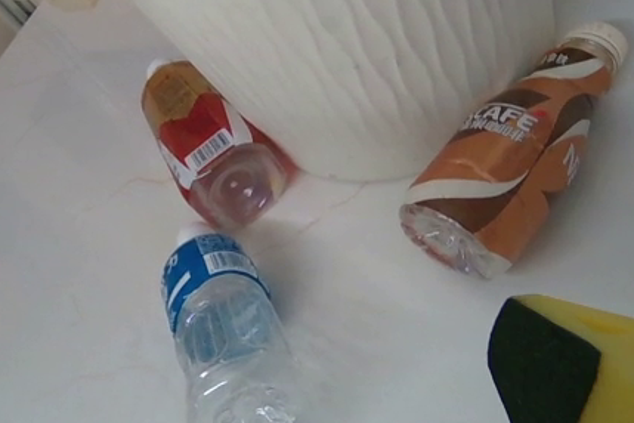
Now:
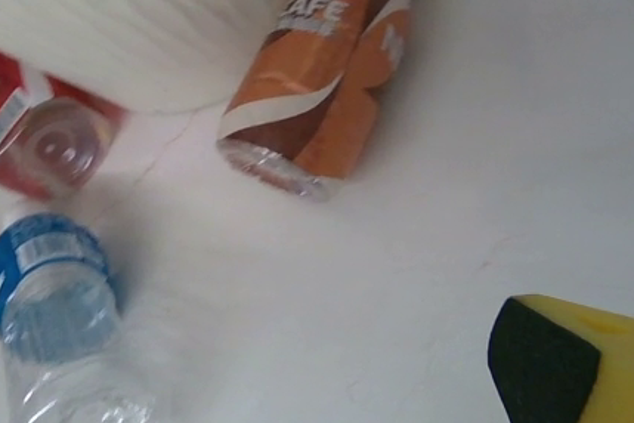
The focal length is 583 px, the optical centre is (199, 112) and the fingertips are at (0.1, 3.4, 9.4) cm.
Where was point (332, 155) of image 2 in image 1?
[506, 239]
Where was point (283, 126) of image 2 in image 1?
[469, 204]
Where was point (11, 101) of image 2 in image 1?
[216, 137]
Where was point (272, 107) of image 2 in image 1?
[462, 186]
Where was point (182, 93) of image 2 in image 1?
[362, 165]
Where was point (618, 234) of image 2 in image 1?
out of view
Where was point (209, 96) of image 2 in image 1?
[382, 173]
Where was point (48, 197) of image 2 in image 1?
[217, 226]
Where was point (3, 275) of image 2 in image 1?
[189, 274]
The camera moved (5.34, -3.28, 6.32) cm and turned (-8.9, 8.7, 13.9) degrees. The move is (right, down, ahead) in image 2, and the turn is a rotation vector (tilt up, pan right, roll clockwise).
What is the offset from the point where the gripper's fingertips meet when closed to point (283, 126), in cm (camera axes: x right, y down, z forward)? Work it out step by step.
Match in image 1: (469, 204)
Lens distortion: small
Corrected for the turn = (469, 204) rotated by (8.9, -8.7, -13.9) degrees = (370, 58)
Parallax in x = 370 - 283 = 87 px
Pixels from centre = 370 - 199 = 171 px
Depth = (focal length × move right - pixels from centre × move ahead) / parallax = (583 × 5.34 - 171 × 6.32) / 87 = (3113.22 - 1080.72) / 87 = 2032.5 / 87 = 23.4 cm
Right of the camera = (x - centre x) × depth / focal length = (283 - 199) × 23.4 / 583 = 3.4 cm
Down from the camera = (y - centre y) × depth / focal length = (126 - 112) × 23.4 / 583 = 0.6 cm
Offset = (right, down, depth) - fingertips = (3.4, 0.6, 23.4) - (0.1, 3.4, 9.4) = (3.3, -2.8, 14.0) cm
Between the fingers? no
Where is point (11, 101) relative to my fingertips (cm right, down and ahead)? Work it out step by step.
Match in image 1: (216, 137)
Lens distortion: small
Corrected for the turn = (216, 137) rotated by (8.9, -8.7, -13.9) degrees = (122, 53)
Parallax in x = 122 - 11 = 111 px
Pixels from centre = 122 - 199 = -77 px
Depth = (focal length × move right - pixels from centre × move ahead) / parallax = (583 × 5.34 - (-77) × 6.32) / 111 = (3113.22 - (-486.64)) / 111 = 3599.86 / 111 = 32.4 cm
Right of the camera = (x - centre x) × depth / focal length = (11 - 199) × 32.4 / 583 = -10.4 cm
Down from the camera = (y - centre y) × depth / focal length = (101 - 112) × 32.4 / 583 = -0.6 cm
Offset = (right, down, depth) - fingertips = (-10.4, -0.6, 32.4) - (0.1, 3.4, 9.4) = (-10.5, -4.0, 23.0) cm
Between the fingers? no
